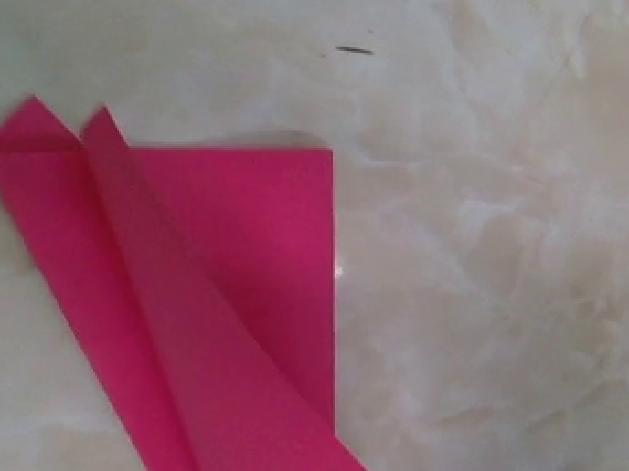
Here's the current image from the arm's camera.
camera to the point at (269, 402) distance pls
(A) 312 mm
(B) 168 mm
(B) 168 mm

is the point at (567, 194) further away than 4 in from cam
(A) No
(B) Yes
(B) Yes

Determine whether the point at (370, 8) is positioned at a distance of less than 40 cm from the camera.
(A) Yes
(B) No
(A) Yes

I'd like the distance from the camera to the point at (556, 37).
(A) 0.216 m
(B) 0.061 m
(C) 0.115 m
(A) 0.216 m

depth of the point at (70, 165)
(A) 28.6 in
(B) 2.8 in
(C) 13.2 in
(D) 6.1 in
(D) 6.1 in

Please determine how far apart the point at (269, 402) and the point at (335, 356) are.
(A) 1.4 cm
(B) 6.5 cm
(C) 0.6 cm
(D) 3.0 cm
(D) 3.0 cm

